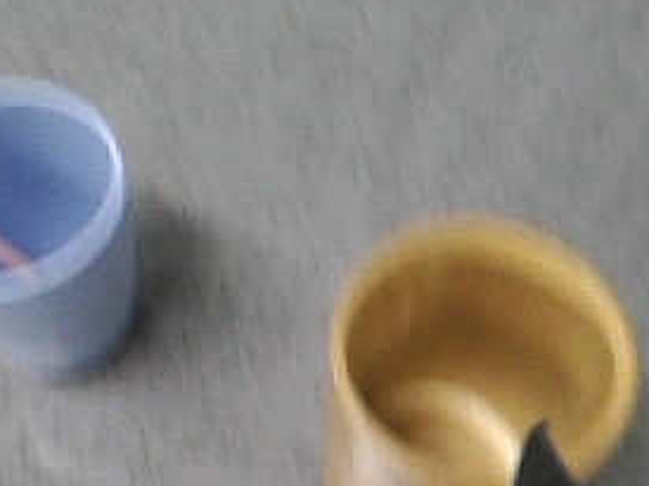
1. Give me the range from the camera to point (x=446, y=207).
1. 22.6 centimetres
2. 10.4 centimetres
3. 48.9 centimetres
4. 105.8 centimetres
3
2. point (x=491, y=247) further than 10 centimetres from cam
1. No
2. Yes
2
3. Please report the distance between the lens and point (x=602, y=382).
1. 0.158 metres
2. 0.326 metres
2
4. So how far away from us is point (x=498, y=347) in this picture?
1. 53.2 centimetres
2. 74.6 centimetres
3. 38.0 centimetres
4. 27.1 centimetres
3
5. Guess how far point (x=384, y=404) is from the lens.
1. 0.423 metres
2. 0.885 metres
1
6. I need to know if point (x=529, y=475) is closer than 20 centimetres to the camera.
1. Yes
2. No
1
